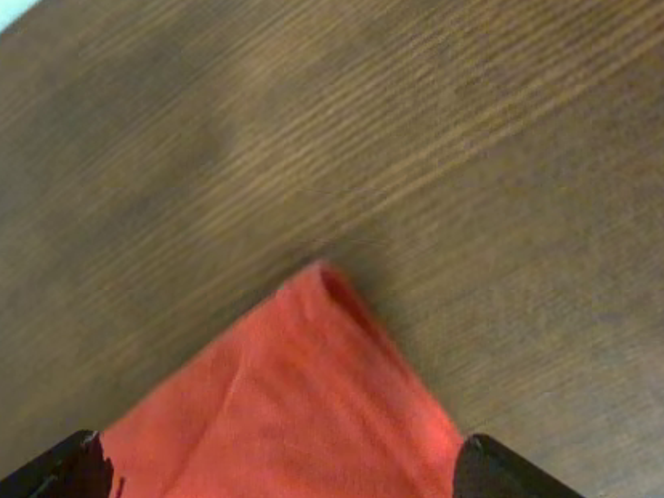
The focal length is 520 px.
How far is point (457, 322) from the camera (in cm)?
13.2
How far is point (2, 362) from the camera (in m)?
0.18
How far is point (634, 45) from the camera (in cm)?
12.9
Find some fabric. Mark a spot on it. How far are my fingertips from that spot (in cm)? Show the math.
Where the fingertips would meet: at (278, 460), depth ≈ 9.5 cm
Fabric: at (286, 449), depth ≈ 14.1 cm
Forward = object depth - fingertip depth = 14.1 - 9.5 = 4.6 cm
Right of the fingertips ≈ 0.2 cm
Down from the fingertips ≈ 1.4 cm
Straight-line distance = √(forward² + right² + down²) = √(4.6² + 0.2² + 1.4²) = 4.8 cm
